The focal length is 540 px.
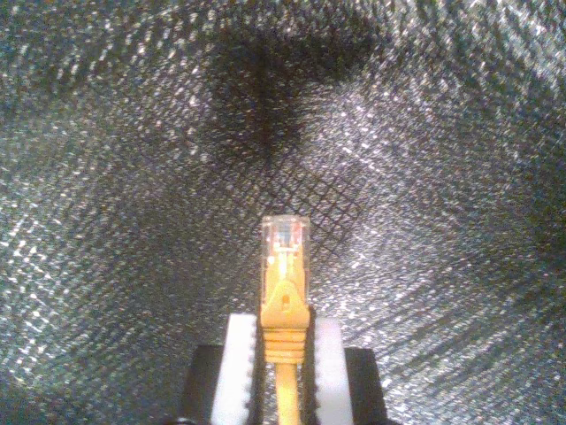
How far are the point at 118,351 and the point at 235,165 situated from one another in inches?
6.04

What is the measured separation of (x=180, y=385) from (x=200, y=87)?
205 mm

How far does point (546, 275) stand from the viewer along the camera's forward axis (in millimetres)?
370

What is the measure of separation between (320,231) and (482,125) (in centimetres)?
12.9

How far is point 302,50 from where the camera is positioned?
35.8 cm

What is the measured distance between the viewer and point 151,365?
377mm

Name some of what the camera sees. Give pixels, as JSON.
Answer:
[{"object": "small clear plastic plug", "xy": [285, 232]}]

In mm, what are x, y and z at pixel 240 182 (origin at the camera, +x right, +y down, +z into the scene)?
(-33, -19, 368)

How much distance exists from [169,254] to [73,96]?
12.3cm

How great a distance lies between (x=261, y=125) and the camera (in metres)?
0.364

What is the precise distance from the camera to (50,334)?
37.8 cm

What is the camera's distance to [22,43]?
0.359 metres

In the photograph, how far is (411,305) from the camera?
1.219ft

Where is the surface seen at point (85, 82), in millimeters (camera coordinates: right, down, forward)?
(-136, -85, 361)

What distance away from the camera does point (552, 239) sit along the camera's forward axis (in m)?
0.369
